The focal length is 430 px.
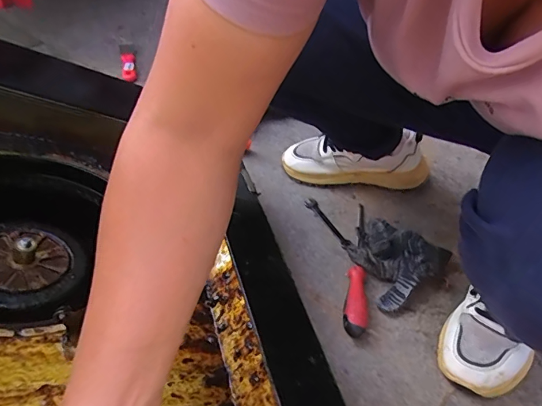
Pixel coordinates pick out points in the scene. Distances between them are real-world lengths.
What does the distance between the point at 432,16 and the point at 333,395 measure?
1.047ft

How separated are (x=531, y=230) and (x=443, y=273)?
1.336 ft

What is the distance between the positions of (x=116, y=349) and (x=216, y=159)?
0.444ft

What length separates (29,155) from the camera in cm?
55.3

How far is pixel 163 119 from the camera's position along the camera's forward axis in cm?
28.1

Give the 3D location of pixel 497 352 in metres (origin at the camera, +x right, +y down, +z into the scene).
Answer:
(0.257, 0.170, 0.474)

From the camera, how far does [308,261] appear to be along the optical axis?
2.100ft

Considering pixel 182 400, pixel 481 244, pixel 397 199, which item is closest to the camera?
pixel 481 244

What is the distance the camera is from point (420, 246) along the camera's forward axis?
1.951 feet

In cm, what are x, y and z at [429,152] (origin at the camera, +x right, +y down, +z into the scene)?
(30.3, -9.8, 80.8)

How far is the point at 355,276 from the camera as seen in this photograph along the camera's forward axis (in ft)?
1.905

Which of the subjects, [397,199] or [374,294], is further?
[397,199]

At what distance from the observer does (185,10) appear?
26.0cm

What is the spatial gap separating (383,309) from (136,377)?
0.359 metres

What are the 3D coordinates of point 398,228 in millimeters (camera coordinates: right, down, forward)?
(202, 40, 673)

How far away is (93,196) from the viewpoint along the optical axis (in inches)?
22.30

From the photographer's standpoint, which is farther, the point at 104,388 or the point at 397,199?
the point at 397,199

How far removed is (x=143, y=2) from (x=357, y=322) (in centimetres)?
99.6

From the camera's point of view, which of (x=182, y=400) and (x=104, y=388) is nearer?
(x=104, y=388)

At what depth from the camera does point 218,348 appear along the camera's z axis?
1.439 ft

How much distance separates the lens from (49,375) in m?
0.365

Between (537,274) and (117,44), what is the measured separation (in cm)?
113.3

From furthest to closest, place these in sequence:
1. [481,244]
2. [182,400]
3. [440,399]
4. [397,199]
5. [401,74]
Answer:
1. [397,199]
2. [440,399]
3. [182,400]
4. [401,74]
5. [481,244]
